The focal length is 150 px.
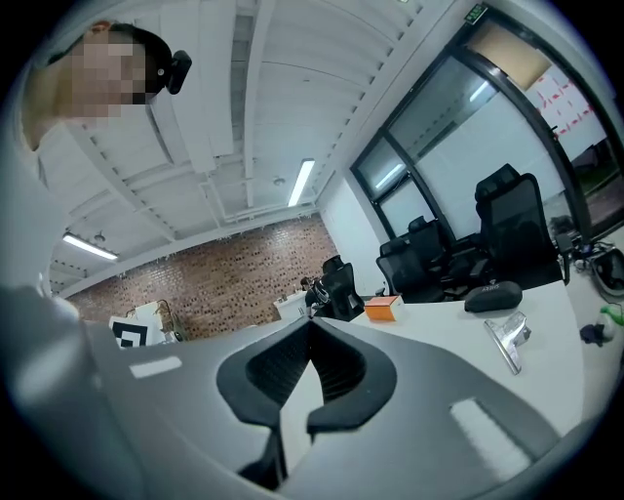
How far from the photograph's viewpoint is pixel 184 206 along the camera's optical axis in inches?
80.27

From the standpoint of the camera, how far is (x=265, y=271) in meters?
2.87

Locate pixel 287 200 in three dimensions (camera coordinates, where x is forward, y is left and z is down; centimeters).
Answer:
(312.5, 55.9, -94.3)

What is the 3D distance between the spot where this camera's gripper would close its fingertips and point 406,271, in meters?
1.72

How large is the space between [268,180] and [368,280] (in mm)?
2696

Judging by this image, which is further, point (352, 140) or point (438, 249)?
point (352, 140)

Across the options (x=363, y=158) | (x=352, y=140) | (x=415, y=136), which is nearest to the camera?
(x=415, y=136)

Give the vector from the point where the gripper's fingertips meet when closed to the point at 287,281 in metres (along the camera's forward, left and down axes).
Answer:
(2.829, 0.516, 0.729)

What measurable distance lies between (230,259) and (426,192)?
11.478 feet

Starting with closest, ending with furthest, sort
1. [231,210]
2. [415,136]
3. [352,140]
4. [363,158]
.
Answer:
[415,136] < [352,140] < [363,158] < [231,210]

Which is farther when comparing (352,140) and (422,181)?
(352,140)

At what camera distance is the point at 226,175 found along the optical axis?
6.408 feet

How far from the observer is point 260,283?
2.75 meters

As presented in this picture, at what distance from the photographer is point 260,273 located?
9.244 ft

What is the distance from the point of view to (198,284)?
2.35m

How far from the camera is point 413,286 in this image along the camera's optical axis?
4.508 ft

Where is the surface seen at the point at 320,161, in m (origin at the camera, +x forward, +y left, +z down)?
(2.583, -0.146, -1.560)

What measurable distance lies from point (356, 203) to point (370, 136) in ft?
3.81

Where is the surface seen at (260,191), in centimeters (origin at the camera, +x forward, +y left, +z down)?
(268.0, 100.5, -100.5)

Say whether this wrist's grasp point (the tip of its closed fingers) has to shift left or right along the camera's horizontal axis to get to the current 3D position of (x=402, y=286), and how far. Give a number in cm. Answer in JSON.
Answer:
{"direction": "right", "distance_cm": 99.6}

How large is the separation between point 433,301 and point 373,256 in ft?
4.94

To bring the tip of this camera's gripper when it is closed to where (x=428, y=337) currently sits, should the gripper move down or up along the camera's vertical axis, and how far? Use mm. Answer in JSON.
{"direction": "down", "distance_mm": 207}

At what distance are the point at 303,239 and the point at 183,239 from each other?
2611 millimetres

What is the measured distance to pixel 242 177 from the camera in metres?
2.14

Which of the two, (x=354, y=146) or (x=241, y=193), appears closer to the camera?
(x=354, y=146)

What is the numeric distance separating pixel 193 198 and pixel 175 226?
0.92m

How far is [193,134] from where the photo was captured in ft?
3.02
